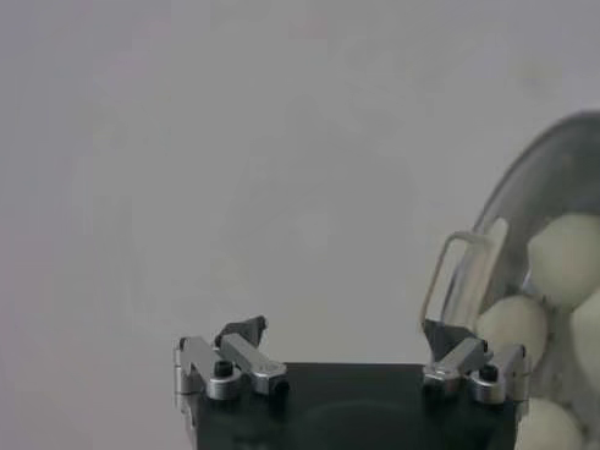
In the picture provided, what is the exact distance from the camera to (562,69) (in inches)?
24.41

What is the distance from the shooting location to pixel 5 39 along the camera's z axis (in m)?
0.683

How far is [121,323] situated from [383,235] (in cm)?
46.8

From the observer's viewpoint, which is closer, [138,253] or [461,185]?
[461,185]

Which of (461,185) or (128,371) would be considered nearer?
(461,185)

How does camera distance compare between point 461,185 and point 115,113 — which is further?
point 115,113

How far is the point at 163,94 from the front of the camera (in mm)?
697

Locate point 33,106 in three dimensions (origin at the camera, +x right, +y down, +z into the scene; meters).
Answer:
(-0.435, -0.193, 0.687)

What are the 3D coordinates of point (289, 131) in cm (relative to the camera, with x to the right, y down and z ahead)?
(-1.7, -15.8, 68.4)

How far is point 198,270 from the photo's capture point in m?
0.701

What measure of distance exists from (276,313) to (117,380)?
292 mm

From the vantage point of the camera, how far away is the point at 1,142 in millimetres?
690

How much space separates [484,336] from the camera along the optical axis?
378 millimetres

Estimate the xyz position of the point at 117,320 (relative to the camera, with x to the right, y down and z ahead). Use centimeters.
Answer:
(-30.7, 16.3, 70.3)

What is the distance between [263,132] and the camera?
27.05 inches

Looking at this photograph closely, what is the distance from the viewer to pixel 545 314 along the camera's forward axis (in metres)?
0.378

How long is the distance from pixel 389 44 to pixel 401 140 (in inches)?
6.09

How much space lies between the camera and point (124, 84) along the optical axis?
698 millimetres

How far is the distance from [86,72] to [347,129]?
444mm

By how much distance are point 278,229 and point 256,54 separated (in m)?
0.293

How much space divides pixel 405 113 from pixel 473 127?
112 millimetres
